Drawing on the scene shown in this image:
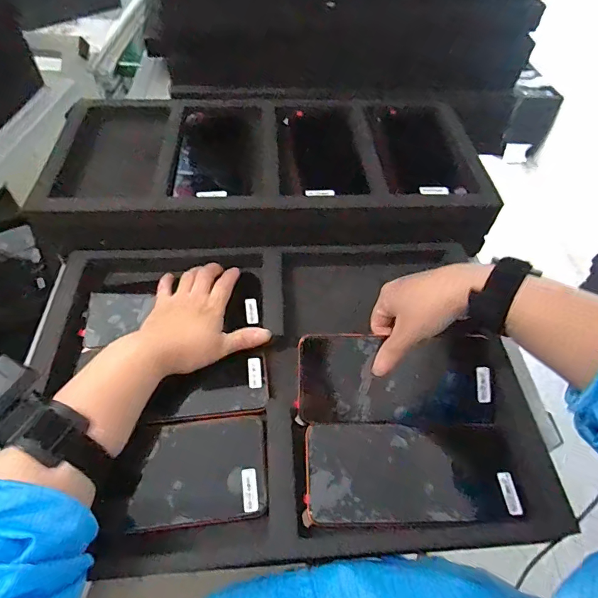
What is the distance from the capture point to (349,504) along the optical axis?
322mm

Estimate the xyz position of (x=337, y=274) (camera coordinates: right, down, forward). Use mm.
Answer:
(42, -27, 464)

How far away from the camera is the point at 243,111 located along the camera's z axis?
1.781 ft

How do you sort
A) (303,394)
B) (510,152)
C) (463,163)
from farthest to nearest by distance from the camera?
1. (510,152)
2. (463,163)
3. (303,394)

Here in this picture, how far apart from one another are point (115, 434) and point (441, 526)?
0.834ft

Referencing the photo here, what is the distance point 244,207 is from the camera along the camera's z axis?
17.48 inches

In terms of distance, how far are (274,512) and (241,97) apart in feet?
1.61

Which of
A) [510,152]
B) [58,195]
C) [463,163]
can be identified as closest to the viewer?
[58,195]

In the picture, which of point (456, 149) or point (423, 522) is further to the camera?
point (456, 149)

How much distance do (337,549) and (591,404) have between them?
0.20 m

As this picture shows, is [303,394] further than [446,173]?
No

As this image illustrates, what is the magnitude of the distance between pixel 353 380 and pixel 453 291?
0.394 ft

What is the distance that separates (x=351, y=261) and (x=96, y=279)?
11.00 inches

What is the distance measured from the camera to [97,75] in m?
1.37

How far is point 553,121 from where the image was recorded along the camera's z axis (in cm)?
221.7

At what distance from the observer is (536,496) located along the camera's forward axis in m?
0.33

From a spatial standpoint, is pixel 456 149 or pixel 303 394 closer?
pixel 303 394

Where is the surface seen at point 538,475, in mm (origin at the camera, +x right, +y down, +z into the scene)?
(192, 141, 335)

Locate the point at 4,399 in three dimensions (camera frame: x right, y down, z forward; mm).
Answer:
(-204, 69, 290)

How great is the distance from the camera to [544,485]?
332 mm

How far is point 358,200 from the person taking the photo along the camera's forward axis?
0.45 meters

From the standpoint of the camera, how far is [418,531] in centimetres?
30.8

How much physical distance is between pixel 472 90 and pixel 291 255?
0.38m
